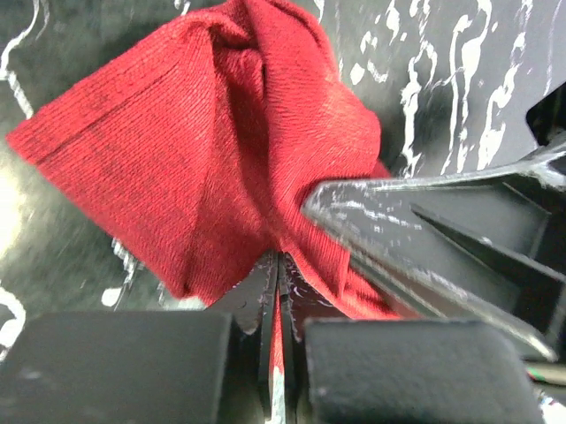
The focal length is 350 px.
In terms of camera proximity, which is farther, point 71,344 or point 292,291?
point 292,291

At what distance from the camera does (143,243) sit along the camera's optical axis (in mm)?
118

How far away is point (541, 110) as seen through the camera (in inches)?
7.35

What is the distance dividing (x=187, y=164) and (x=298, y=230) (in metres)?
0.044

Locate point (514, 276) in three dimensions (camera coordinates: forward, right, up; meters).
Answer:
(0.110, 0.074, -0.020)

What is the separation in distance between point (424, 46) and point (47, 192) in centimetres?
17.2

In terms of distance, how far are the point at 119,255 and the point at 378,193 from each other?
95mm

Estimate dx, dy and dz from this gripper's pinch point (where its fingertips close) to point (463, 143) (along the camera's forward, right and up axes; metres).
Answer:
(0.056, 0.109, 0.062)

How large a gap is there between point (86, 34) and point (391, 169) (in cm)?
14.3

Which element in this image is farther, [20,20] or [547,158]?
[547,158]

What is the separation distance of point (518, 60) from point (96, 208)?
9.58 inches

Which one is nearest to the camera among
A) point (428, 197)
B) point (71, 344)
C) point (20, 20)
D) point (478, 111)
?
point (71, 344)

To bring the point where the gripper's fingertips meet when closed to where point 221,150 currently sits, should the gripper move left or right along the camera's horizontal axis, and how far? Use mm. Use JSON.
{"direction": "left", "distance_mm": 20}

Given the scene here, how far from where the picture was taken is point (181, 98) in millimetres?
108

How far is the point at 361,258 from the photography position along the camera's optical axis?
0.116 metres

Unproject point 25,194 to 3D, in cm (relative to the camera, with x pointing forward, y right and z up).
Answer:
(10.5, -8.0, 0.6)

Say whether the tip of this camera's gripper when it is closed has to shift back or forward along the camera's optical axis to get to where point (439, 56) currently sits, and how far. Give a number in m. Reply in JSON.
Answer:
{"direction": "forward", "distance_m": 0.025}

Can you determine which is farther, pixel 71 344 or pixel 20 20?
pixel 20 20

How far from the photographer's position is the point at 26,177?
4.10 inches

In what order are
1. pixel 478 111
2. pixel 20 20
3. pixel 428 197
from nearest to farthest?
pixel 20 20 → pixel 428 197 → pixel 478 111

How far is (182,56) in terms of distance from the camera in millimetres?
104

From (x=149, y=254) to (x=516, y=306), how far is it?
4.84 inches

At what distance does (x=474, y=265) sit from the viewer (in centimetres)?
11.3

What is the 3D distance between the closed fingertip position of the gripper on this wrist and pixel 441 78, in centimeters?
12.8

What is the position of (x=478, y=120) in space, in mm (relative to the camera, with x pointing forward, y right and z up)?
(205, 116, 57)

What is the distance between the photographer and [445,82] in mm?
182

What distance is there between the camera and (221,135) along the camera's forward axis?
0.120 metres
